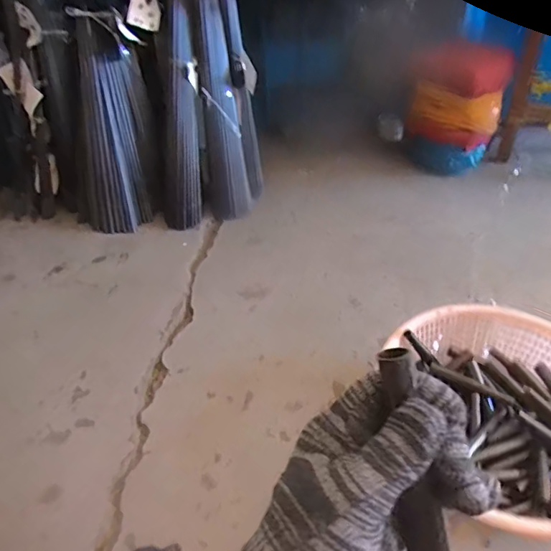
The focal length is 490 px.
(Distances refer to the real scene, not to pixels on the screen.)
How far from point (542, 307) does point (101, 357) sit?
0.968 metres

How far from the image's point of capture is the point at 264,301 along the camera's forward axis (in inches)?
44.45

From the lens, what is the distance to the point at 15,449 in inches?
34.08

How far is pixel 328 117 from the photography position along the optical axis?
1768 millimetres

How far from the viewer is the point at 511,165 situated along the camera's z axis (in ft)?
4.956

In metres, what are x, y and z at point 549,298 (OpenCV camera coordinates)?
(0.619, 0.051, 1.101)

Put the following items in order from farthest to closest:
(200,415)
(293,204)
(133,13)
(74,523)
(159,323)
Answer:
(293,204) → (133,13) → (159,323) → (200,415) → (74,523)

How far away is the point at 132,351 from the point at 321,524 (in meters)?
0.890

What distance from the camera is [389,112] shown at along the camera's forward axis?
166.1 cm

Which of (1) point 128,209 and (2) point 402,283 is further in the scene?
(1) point 128,209

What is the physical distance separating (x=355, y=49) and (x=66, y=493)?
5.063 ft

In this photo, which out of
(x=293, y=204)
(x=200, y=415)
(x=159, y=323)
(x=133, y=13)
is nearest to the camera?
(x=200, y=415)

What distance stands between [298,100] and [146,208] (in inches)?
29.38

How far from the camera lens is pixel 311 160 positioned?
6.027ft

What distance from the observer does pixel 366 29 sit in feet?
5.358

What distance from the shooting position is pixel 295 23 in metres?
1.590

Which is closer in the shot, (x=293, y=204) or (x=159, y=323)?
(x=159, y=323)

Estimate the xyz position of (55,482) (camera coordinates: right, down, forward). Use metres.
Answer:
(-0.370, 0.348, 0.821)

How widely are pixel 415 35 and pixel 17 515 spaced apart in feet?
5.287

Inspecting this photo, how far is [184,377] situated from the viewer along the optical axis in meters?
0.986

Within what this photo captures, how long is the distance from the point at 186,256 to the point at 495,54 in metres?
1.077

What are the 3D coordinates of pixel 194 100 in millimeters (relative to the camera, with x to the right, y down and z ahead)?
(-210, -457, 1270)

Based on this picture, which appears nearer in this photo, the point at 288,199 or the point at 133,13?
the point at 133,13
